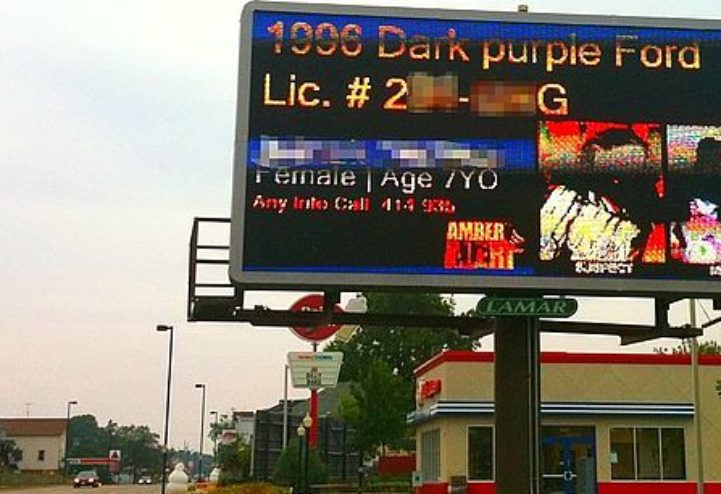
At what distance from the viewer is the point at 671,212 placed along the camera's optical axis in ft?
45.6

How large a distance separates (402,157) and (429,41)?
5.33 ft

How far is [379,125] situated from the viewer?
13.9 meters

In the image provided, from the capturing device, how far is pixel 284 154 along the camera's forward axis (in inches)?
543

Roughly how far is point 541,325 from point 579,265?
1.47 meters

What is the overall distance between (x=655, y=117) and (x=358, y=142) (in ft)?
12.4

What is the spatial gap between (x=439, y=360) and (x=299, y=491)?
31.1 ft

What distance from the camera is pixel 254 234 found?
13478 mm

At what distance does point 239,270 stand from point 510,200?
3.38 meters

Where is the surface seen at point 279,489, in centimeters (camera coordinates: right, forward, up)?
(-280, 3896, -841)

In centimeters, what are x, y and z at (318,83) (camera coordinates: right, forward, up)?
(-52, 1411, 204)

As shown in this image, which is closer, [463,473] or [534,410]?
[534,410]

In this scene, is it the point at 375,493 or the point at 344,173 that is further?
the point at 375,493

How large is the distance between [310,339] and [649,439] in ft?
44.5

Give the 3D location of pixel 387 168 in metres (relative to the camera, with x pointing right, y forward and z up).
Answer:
(0.33, 13.73, 0.95)

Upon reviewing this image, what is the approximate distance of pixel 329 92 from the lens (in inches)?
552

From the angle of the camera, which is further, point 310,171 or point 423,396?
point 423,396

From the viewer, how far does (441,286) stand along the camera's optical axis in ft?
43.6

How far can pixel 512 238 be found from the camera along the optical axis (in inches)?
538

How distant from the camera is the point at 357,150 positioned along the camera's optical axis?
45.2ft

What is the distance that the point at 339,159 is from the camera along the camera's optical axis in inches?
542
